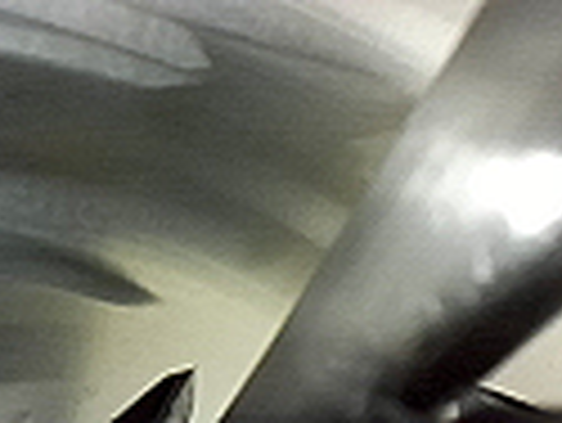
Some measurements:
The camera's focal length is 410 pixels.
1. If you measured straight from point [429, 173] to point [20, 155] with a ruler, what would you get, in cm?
12.8
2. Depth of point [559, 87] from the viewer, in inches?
2.6
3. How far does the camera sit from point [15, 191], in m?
0.138
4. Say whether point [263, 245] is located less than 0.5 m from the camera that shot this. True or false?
True.
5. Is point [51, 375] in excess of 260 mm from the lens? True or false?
False.
